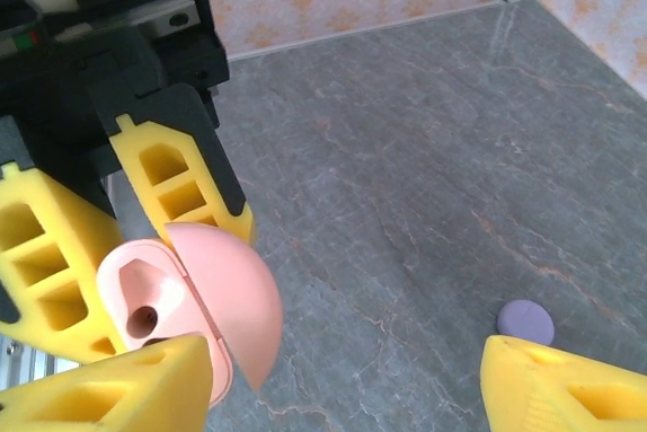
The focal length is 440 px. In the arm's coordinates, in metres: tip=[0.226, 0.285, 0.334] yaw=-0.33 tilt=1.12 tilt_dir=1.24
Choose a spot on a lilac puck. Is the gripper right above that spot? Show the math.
Lilac puck: at (526, 320)
Going straight down, the gripper lands: below the image
Error right in the image ~ 0.165 m
Error up in the image ~ 0.123 m
Image right, in the arm's axes = (cos(yaw), sin(yaw)) = (cos(-0.33), sin(-0.33)) = (0.946, -0.324)
Image up, in the arm's axes = (-sin(yaw), cos(yaw)) = (0.324, 0.946)
Move = error right * image right + error up * image up = 0.165 * (0.946, -0.324) + 0.123 * (0.324, 0.946) = (0.196, 0.063) m
Goal = tip + move = (0.226, 0.285) + (0.196, 0.063) = (0.422, 0.348) m
Distance to move = sqrt(0.196**2 + 0.063**2) = 0.206 m
Lined up (within 0.02 m)? 0.206 >= 0.02, so no
